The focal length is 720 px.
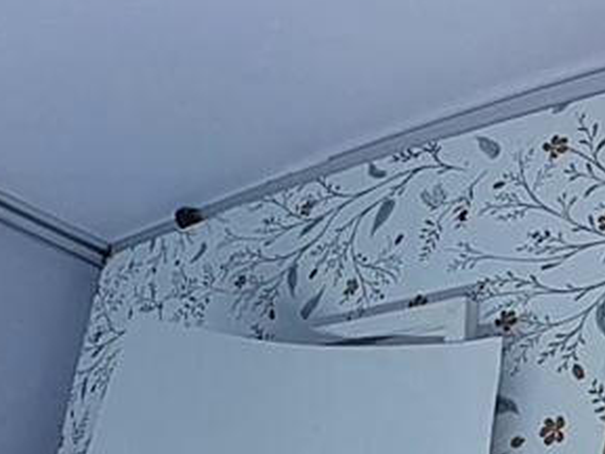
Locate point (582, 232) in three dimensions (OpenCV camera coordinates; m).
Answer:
(0.172, 0.000, 0.420)

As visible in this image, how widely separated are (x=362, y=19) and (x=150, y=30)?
6.62 inches

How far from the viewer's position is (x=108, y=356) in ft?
2.570

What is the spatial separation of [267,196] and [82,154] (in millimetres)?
209

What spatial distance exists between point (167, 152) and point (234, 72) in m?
0.159

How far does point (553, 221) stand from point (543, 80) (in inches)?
4.70

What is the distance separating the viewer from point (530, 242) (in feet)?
1.465

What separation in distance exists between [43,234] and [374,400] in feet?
1.900

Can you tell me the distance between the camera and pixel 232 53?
1.821 ft

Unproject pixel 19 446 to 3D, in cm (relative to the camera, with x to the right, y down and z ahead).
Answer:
(-35.1, 25.9, 80.4)

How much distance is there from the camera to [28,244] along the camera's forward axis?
88.1 cm

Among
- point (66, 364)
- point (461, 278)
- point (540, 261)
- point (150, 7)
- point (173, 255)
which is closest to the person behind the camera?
point (540, 261)

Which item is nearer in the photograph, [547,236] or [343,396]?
[547,236]

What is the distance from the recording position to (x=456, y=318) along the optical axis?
450 mm

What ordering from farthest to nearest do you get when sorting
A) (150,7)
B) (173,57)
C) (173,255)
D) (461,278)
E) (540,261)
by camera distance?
(173,255) → (173,57) → (150,7) → (461,278) → (540,261)

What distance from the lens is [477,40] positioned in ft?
1.600

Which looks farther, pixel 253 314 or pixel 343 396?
pixel 253 314

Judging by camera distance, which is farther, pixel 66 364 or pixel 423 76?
pixel 66 364

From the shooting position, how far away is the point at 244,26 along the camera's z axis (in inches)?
20.58

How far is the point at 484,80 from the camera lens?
0.525 meters

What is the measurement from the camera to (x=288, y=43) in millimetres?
531

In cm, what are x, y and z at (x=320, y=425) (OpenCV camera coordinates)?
(1.2, 13.6, 47.8)

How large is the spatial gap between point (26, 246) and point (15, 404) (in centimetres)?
20.0
